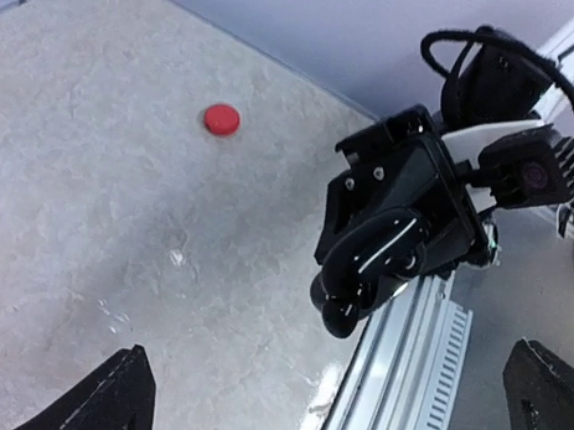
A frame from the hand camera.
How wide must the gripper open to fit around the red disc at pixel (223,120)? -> 4.6 cm
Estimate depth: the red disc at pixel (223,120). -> 56.0 cm
